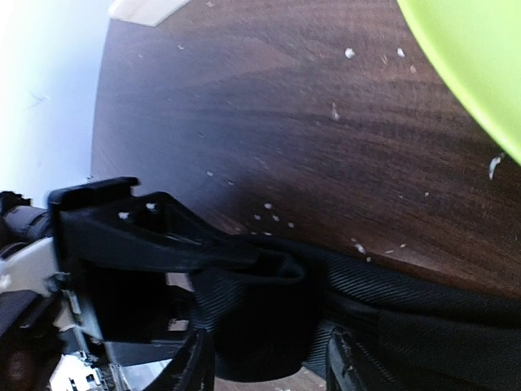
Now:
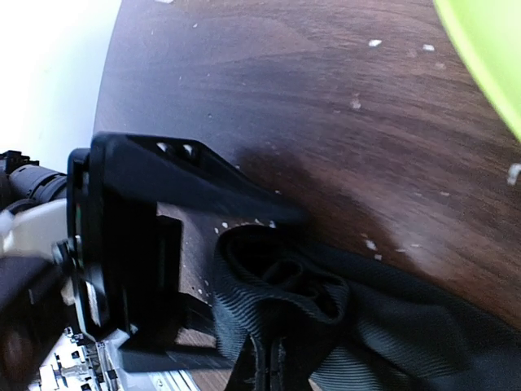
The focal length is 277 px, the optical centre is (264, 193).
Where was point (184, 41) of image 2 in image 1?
[171, 63]
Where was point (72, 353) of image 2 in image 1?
[87, 377]
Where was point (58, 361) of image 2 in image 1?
[73, 385]
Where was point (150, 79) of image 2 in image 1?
[141, 102]
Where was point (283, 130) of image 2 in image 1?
[270, 145]
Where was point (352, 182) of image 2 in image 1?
[338, 189]
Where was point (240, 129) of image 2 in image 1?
[230, 147]
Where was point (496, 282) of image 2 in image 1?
[485, 274]
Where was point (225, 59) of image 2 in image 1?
[211, 79]
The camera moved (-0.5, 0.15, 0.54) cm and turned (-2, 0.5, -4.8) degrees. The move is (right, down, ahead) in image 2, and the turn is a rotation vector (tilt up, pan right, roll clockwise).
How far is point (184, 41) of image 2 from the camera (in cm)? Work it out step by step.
Match in image 1: (171, 63)
Lens distortion: too large to triangulate
Estimated depth: about 20.2 cm
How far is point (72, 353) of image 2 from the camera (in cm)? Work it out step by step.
Match in image 1: (87, 377)
Lens distortion: too large to triangulate
Estimated depth: about 231.8 cm
